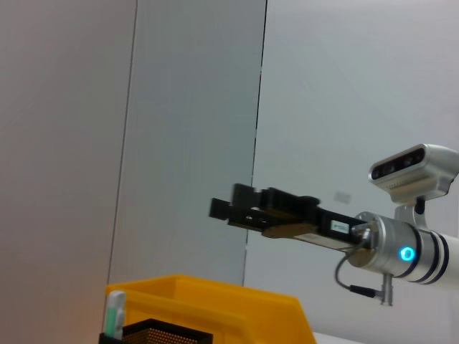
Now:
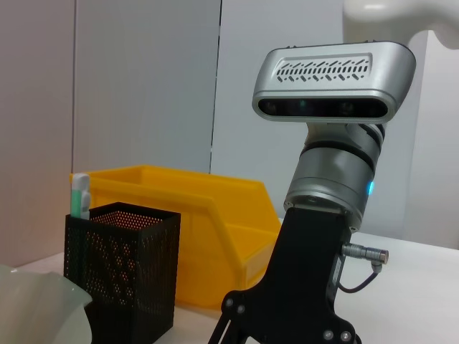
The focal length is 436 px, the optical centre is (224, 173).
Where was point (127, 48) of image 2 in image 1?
[168, 162]
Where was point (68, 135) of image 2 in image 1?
[108, 245]
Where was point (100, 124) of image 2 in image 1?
[139, 233]
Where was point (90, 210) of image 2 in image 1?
[123, 328]
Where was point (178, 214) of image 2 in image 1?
[211, 335]
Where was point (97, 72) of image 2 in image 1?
[140, 185]
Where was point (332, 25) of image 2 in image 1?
[363, 140]
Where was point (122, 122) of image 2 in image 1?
[160, 231]
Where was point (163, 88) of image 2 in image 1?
[199, 198]
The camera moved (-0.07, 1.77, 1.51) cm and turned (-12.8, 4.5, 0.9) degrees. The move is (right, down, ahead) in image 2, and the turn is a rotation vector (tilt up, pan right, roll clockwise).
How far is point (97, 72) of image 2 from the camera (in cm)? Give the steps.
In image 1: (140, 185)
Lens distortion: small
Without the rotation = (140, 185) rotated by (12.8, -4.5, -0.9) degrees = (101, 87)
Parallax in y = 87 - 72 = 15 px
Pixels from centre = 87 - 173 = -86 px
Depth = (focal length * move down - pixels from centre * move ahead) / parallax = (436 * 1.77 - (-86) * 1.51) / 15 = (771.72 - (-129.86)) / 15 = 901.58 / 15 = 60.1 cm
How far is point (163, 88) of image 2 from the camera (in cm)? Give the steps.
In image 1: (199, 198)
Lens distortion: small
Without the rotation = (199, 198) rotated by (12.8, -4.5, -0.9) degrees = (163, 100)
Parallax in y = 100 - 88 = 12 px
Pixels from centre = 100 - 173 = -73 px
Depth = (focal length * move down - pixels from centre * move ahead) / parallax = (436 * 1.77 - (-73) * 1.51) / 12 = (771.72 - (-110.23)) / 12 = 881.95 / 12 = 73.5 cm
